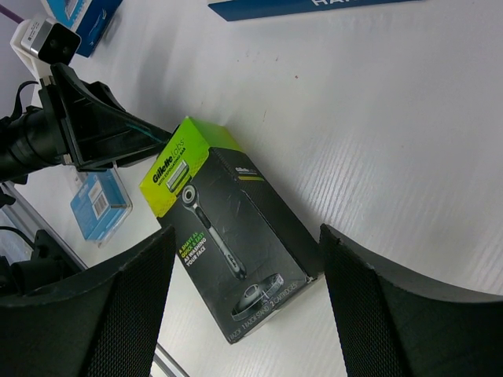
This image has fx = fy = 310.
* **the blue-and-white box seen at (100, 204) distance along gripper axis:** 0.17 m
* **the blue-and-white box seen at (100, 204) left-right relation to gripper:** left
